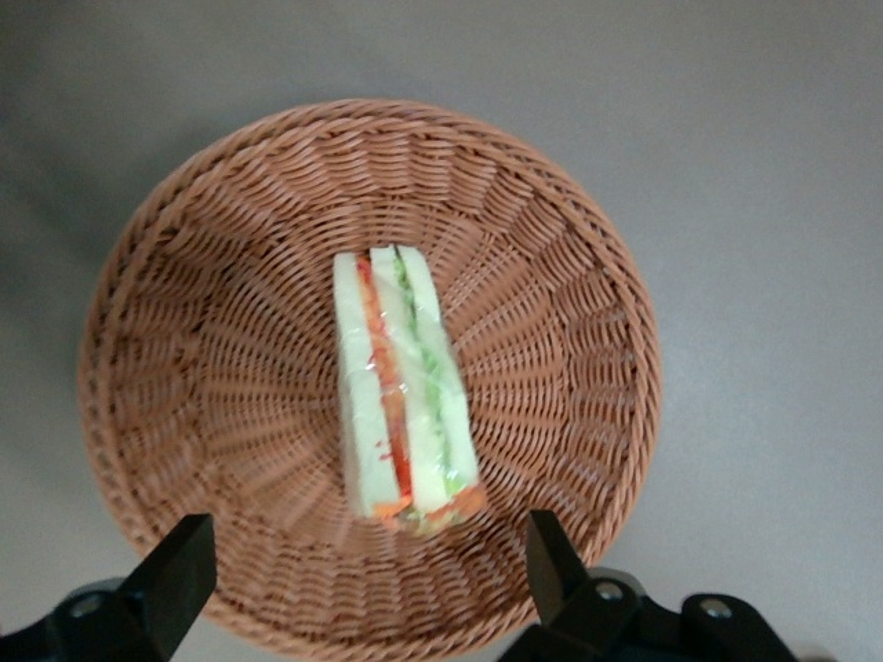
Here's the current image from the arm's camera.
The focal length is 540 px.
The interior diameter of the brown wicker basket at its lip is 27.3 cm.
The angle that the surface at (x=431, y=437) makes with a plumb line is 40 deg.
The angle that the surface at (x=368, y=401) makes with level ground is 50 deg.
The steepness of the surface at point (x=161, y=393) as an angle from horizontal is 60 deg.
